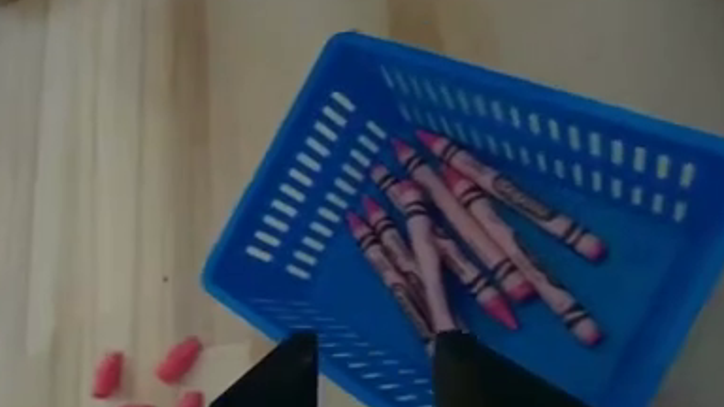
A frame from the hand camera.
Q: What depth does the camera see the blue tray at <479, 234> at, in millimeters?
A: 238
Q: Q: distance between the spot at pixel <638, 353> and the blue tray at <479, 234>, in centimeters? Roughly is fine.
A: 7
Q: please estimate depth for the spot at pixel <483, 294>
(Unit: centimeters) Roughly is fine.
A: 23
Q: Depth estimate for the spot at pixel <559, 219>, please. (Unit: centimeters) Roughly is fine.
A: 23
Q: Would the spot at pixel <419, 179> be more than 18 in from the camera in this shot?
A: No.
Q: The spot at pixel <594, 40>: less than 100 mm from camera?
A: No.
